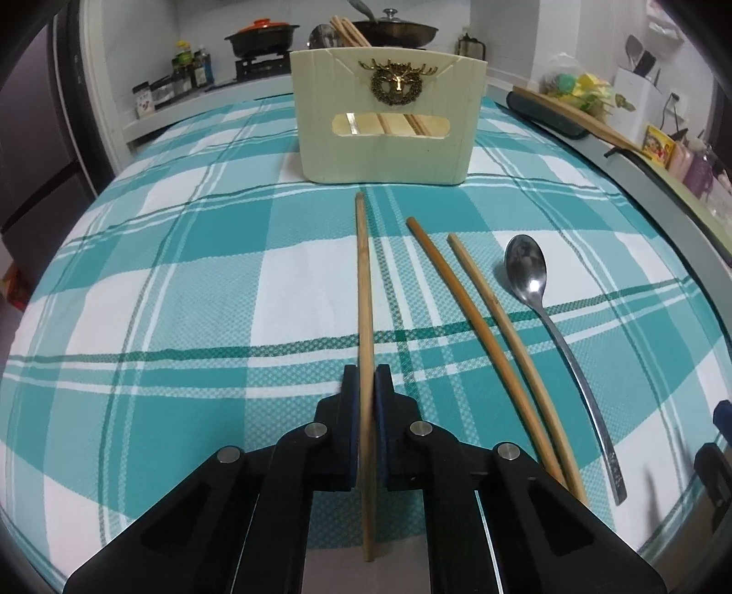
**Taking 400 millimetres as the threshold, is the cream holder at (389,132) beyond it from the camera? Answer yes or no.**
No

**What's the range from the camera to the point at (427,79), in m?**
0.158 metres

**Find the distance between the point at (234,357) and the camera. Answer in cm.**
13.1 centimetres

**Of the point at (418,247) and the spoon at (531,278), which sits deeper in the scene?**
The point at (418,247)

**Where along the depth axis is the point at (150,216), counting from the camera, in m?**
0.221 metres

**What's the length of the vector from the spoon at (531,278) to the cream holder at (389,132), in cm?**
15.7 centimetres

